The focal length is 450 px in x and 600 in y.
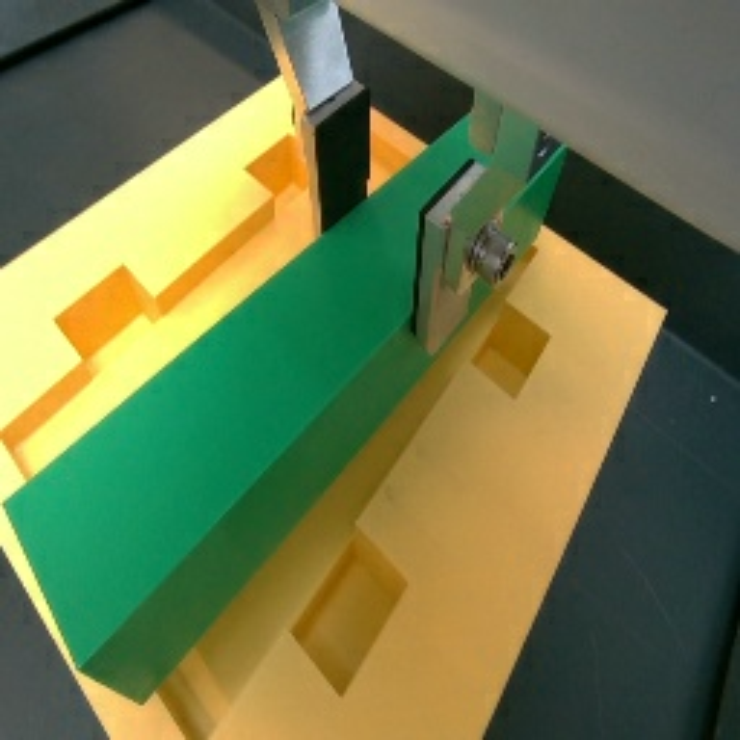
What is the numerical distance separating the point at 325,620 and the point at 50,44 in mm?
416

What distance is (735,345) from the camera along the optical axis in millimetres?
248

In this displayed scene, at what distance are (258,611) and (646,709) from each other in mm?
158

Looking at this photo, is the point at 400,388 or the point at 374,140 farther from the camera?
the point at 374,140

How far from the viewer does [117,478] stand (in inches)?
4.06

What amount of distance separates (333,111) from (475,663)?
5.05 inches

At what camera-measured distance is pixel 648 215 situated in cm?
25.0

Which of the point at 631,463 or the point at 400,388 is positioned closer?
the point at 400,388

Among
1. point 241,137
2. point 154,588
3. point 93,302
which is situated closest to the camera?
point 154,588

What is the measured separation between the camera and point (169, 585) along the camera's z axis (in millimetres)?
97

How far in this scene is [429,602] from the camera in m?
0.142

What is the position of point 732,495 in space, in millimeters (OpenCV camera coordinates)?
(186, 47, 224)

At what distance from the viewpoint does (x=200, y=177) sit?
22.6 cm

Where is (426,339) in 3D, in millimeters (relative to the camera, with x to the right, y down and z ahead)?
(19, -6, 130)

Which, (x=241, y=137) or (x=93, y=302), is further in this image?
(x=241, y=137)

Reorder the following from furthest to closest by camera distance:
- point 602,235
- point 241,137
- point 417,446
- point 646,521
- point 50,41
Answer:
point 50,41, point 602,235, point 241,137, point 646,521, point 417,446

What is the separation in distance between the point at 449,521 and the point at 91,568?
0.346 feet

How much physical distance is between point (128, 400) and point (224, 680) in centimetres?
7.3

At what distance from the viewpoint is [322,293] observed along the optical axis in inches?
5.25

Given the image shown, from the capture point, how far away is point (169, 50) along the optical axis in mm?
374

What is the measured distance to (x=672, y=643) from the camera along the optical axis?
7.54 inches

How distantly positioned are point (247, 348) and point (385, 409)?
0.051 m

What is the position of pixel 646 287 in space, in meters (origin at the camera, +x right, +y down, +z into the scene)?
(0.169, -0.037, 0.266)
